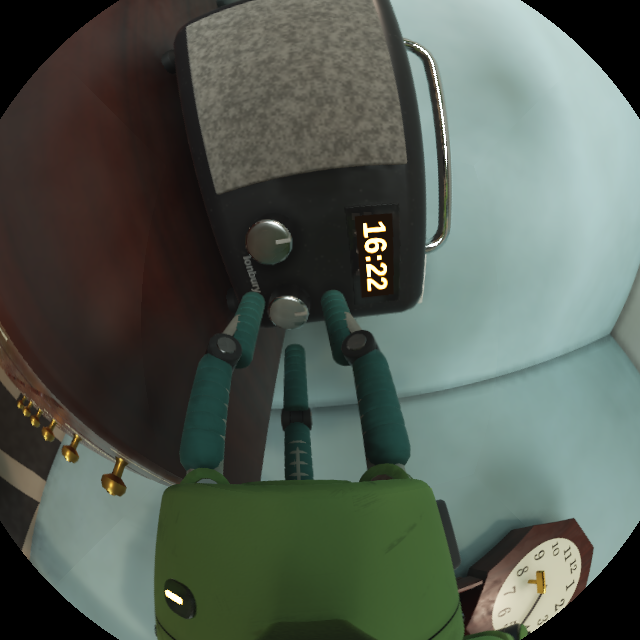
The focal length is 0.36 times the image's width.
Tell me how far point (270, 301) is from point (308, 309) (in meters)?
0.02

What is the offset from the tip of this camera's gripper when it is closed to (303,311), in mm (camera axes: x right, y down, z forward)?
(5, -11, 11)

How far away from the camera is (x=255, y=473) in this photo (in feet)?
0.54

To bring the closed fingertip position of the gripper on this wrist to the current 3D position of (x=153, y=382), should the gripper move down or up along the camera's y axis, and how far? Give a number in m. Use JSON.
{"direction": "down", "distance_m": 0.023}

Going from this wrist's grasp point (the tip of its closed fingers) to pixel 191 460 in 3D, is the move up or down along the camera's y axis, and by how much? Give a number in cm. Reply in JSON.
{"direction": "down", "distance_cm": 3.2}

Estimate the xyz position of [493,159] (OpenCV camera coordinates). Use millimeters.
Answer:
(240, -222, 193)

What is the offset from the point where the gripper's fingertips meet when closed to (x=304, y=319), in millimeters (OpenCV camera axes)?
(5, -6, 14)

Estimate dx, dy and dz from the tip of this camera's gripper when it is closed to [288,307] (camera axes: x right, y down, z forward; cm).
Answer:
(-0.4, -1.4, 0.9)

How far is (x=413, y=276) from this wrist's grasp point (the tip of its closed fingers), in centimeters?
8.7

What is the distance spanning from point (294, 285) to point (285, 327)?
2.8 centimetres

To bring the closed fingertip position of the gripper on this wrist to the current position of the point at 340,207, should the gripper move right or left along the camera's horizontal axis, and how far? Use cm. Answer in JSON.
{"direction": "right", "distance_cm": 2.7}

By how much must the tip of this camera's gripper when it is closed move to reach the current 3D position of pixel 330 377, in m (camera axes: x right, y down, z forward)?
(0.037, 0.112, 0.327)

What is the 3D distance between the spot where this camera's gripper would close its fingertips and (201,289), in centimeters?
7.0

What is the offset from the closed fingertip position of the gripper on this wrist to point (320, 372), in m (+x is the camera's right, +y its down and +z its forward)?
(0.016, 0.099, 0.317)

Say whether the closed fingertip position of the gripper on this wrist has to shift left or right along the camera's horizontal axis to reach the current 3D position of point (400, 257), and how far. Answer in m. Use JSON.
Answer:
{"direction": "right", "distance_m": 0.066}

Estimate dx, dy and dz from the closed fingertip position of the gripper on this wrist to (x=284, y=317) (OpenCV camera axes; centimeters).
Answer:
(-0.7, -0.8, 1.4)

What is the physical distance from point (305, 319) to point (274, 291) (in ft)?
0.09

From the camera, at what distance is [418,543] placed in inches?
0.96

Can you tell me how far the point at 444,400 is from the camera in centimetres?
47.1

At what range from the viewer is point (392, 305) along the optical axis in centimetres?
15.6
